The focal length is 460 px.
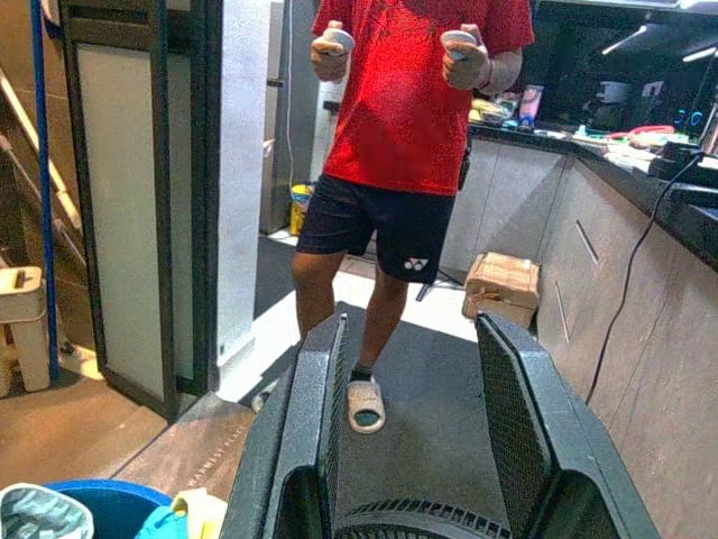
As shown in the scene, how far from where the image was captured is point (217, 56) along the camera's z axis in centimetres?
106.1

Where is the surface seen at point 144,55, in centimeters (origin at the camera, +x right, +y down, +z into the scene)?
(-45.7, -44.6, 97.6)

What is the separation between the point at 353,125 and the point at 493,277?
45.89 inches

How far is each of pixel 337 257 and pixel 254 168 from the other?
37.4 cm

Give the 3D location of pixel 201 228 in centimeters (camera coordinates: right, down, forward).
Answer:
(-40.7, -9.3, 118.9)

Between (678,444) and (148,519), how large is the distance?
674 millimetres

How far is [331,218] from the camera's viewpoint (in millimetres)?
1182

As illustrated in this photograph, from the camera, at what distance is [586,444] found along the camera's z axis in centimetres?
7.0

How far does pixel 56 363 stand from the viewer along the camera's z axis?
140.5 centimetres

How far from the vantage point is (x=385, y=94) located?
3.509 ft

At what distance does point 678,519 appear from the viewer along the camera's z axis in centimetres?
58.1

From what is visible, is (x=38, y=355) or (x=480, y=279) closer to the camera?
(x=38, y=355)

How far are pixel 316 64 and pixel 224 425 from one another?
98.6cm

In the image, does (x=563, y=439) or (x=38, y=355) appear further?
(x=38, y=355)

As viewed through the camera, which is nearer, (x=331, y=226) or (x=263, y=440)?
(x=263, y=440)

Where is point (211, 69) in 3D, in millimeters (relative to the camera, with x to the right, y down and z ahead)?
(-341, -454, 1063)

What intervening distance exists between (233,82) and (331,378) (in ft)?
3.961

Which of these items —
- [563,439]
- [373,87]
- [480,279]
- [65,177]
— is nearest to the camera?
[563,439]

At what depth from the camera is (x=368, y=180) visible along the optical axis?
1.140 meters

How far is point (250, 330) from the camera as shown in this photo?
157.0cm

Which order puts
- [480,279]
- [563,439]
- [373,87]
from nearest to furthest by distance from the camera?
[563,439]
[373,87]
[480,279]

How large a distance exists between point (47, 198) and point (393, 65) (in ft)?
3.336

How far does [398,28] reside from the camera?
3.359 feet
